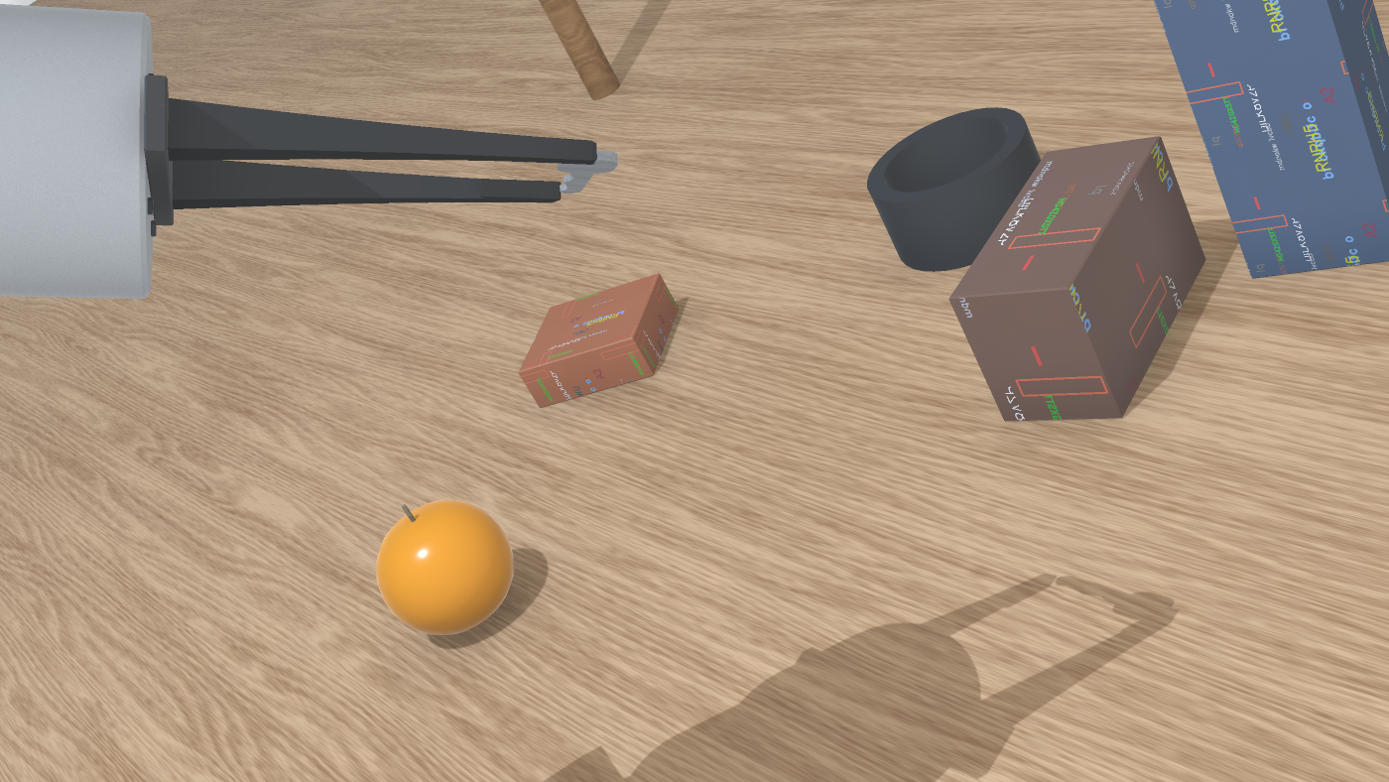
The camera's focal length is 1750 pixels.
Input: open gripper how much for the box at pixel (599,341)?
Output: 10.0 centimetres
Input: How far does the key at pixel (586,171) sit from the roll of tape at pixel (960,204)?
Output: 45.5 centimetres
Input: I want to know how far the roll of tape at pixel (960,204) is from the camera.
Output: 96.7 centimetres
Input: What depth does the camera see the key at pixel (586,171) at?
Output: 55.0 centimetres
